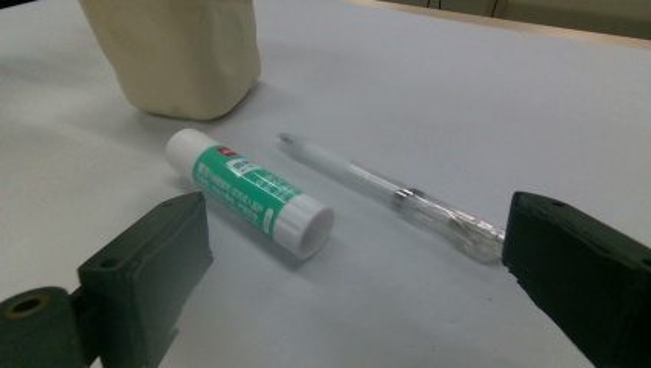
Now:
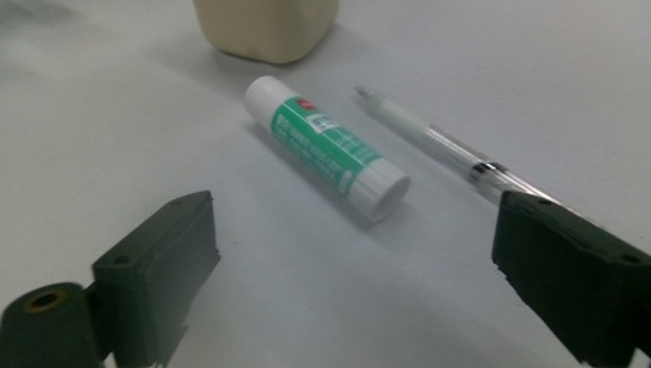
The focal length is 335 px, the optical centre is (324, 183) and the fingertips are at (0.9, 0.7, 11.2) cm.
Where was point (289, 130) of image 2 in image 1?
[210, 177]
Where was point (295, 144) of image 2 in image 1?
[217, 191]
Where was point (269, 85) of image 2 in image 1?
[190, 136]
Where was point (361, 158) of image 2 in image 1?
[282, 196]
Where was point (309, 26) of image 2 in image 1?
[231, 83]
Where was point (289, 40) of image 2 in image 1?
[212, 96]
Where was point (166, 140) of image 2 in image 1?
[81, 203]
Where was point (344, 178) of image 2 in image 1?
[267, 217]
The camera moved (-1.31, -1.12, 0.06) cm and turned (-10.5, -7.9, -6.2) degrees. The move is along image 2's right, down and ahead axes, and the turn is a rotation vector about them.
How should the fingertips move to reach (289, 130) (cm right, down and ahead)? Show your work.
In image 1: (210, 177)
Lens distortion: small
Without the rotation = (210, 177) rotated by (10.5, 7.9, 6.2) degrees = (262, 106)
Shift in x = 262 - 289 = -27 px
Pixels from centre = 262 - 324 = -62 px
Depth = (focal length · move right - pixels from centre · move ahead) / shift = (335 · (-1.31) - (-62) · 0.06) / (-27) = (-438.85 - (-3.72)) / (-27) = -435.13 / (-27) = 16.1 cm
Right of the camera = (x - centre x) · depth / focal length = (289 - 324) · 16.1 / 335 = -1.7 cm
Down from the camera = (y - centre y) · depth / focal length = (130 - 183) · 16.1 / 335 = -2.5 cm
Offset = (right, down, depth) - fingertips = (-1.7, -2.5, 16.1) - (0.9, 0.7, 11.2) = (-2.6, -3.2, 4.9) cm
Between the fingers? no
